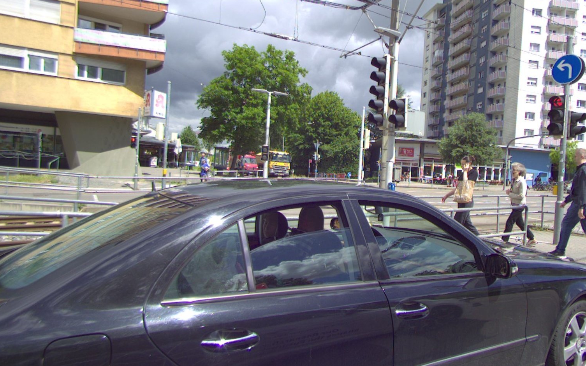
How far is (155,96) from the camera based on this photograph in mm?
23416

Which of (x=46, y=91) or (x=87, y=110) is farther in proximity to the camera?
(x=87, y=110)

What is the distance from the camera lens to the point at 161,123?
14370 millimetres

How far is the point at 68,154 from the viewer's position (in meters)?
24.3

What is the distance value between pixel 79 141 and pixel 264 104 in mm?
12487

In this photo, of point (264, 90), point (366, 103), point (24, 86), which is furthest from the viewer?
point (264, 90)

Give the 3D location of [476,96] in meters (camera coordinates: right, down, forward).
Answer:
(34.63, -15.59, 69.23)

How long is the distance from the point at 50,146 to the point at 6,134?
2422 mm

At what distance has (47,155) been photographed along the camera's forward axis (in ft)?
84.9

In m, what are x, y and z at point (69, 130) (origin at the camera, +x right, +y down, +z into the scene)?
(-13.25, -3.00, 23.91)

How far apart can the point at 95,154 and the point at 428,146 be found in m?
46.5

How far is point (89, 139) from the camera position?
79.5ft

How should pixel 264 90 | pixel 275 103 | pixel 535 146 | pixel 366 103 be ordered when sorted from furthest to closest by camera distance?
1. pixel 535 146
2. pixel 275 103
3. pixel 264 90
4. pixel 366 103

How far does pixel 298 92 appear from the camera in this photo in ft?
103

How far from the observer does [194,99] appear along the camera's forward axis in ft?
99.6

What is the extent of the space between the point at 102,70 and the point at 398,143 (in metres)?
42.0

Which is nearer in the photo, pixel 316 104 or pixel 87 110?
pixel 87 110

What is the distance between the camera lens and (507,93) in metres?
62.5

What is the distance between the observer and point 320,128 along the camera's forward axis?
61724mm

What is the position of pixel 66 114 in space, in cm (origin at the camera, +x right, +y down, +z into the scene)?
(-1332, -392, 2374)

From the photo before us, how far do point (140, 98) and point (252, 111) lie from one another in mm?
7555

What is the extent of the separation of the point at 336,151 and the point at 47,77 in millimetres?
42246
